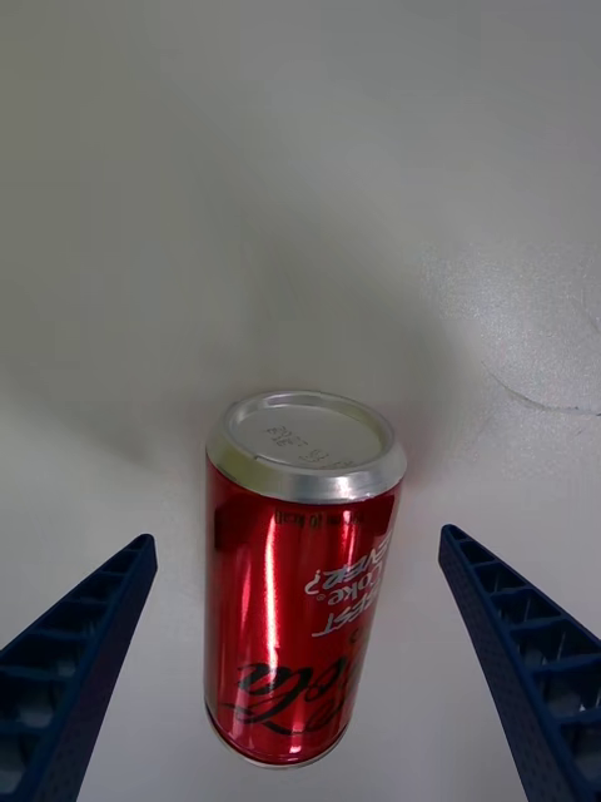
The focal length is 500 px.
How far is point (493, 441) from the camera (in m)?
0.15
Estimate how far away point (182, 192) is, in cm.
13.0
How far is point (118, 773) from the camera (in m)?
0.24
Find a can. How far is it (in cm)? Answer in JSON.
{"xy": [301, 589], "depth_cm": 11.4}
